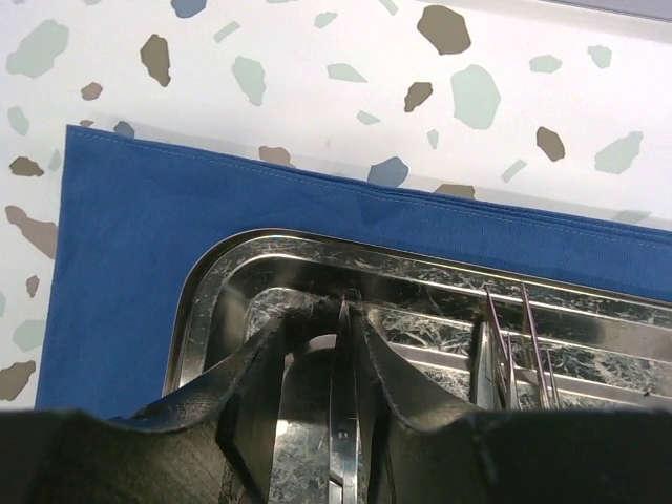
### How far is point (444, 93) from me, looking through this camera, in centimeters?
15 cm

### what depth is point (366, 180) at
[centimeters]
15 cm

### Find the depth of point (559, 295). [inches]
6 in

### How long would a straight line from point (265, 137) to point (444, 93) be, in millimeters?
69 mm

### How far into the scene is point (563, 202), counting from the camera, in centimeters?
15 cm

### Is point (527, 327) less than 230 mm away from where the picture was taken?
yep

